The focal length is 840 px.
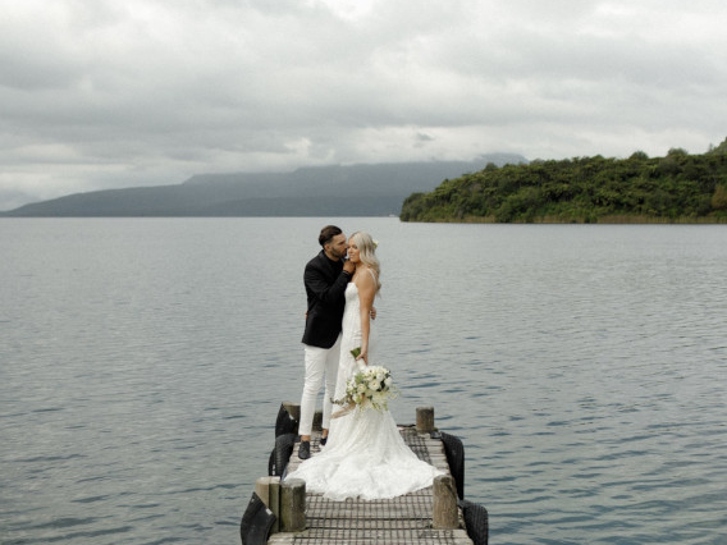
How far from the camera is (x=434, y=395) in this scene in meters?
20.8

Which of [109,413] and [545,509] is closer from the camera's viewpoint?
[545,509]

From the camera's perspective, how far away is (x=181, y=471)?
15.1 metres

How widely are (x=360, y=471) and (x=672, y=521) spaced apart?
16.6ft

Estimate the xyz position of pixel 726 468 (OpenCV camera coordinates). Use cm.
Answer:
(640, 347, 1492)

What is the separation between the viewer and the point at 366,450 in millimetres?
11426

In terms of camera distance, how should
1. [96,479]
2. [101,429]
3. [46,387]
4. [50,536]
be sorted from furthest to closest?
[46,387] > [101,429] > [96,479] > [50,536]

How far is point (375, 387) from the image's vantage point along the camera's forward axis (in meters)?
11.2

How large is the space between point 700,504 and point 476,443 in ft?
15.0

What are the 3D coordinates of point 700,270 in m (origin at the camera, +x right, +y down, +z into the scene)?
(24.15, -0.13, 60.53)

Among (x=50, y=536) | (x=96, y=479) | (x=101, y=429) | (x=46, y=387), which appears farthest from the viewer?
(x=46, y=387)

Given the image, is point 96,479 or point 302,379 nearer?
point 96,479

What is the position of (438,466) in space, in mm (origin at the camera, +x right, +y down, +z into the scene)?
(1073, 2782, 12020)

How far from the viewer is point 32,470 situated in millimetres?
15022

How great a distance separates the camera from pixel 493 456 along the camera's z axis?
15.8 m

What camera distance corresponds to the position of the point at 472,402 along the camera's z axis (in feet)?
65.8

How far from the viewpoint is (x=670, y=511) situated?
12987mm

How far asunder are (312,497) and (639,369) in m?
16.3

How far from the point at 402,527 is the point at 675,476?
281 inches

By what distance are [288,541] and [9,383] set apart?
1620 centimetres

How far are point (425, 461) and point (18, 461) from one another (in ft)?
26.5

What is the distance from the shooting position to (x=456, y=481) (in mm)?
13161

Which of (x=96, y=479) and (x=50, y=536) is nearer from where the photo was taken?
(x=50, y=536)
